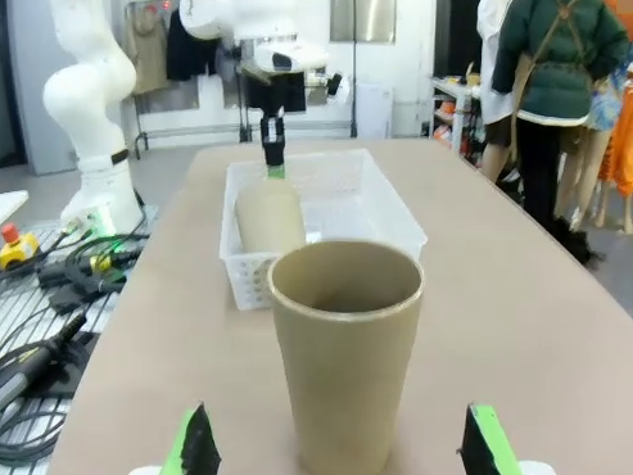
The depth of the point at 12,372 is 0.52 m.
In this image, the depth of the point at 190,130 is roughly 3.99 m.
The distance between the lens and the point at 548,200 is 1.99 m.
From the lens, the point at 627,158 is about 2.34 m away.
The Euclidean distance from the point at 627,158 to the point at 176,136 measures 3.54 m.
